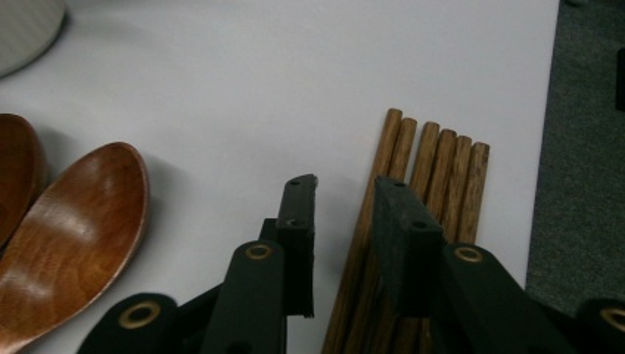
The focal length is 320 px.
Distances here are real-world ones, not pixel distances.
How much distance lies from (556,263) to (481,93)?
0.909m

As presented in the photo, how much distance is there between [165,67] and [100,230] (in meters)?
0.087

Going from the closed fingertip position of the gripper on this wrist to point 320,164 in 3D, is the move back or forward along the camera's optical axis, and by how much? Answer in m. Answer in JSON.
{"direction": "forward", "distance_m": 0.025}

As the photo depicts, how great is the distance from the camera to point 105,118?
0.144 metres

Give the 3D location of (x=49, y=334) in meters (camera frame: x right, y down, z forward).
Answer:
(-0.087, 0.052, 0.105)

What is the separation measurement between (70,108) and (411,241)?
0.527 ft

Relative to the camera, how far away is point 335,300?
111mm

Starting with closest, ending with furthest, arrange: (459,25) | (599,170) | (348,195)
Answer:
(348,195), (459,25), (599,170)

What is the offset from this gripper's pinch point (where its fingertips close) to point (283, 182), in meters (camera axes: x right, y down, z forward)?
(-0.021, -0.004, 0.020)

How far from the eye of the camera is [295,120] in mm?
147

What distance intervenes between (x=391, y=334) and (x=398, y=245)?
4.9 centimetres

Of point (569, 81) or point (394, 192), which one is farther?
point (569, 81)

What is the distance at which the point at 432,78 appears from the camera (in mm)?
160

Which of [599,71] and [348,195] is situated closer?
[348,195]

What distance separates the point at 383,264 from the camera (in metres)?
0.084

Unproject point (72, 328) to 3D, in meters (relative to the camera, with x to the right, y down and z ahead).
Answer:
(-0.080, 0.051, 0.106)

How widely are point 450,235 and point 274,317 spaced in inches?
3.52

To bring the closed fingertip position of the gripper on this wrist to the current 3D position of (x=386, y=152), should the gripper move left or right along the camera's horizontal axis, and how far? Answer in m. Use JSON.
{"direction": "right", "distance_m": 0.023}

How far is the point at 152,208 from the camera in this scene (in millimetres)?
126

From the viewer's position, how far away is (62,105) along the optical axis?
0.482 feet

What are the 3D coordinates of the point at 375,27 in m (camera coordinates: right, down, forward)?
(0.035, -0.083, 0.176)

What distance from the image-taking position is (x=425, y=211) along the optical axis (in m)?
0.074

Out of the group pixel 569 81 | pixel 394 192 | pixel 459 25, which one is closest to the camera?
pixel 394 192

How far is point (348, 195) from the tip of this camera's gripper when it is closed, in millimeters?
19

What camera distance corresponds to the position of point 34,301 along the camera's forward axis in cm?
10.3

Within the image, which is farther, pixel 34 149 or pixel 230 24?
pixel 230 24

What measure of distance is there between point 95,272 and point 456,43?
0.195 meters
